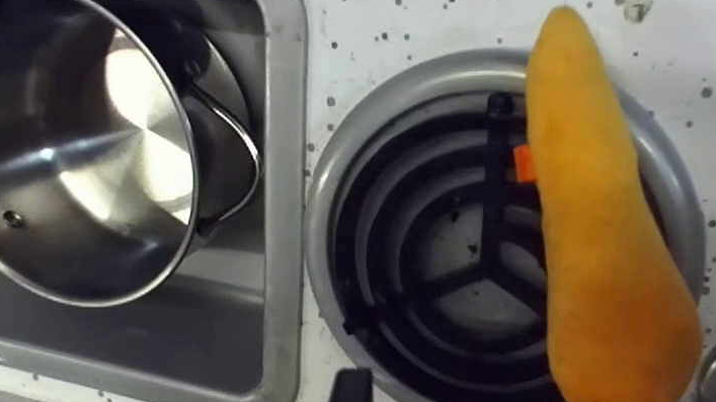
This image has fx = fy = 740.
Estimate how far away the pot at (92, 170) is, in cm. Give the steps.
True size ≈ 12.6 cm
Opposite edges: (41, 295), (165, 14)
Apparent size = sqrt((165 - 41)^2 + (295 - 14)^2) = 307 px
Depth = focal length * true size / apparent size = 740 * 12.6 / 307 = 30.4 cm
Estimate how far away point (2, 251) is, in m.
0.312
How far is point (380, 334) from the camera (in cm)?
26.6
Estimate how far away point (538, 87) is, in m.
0.197
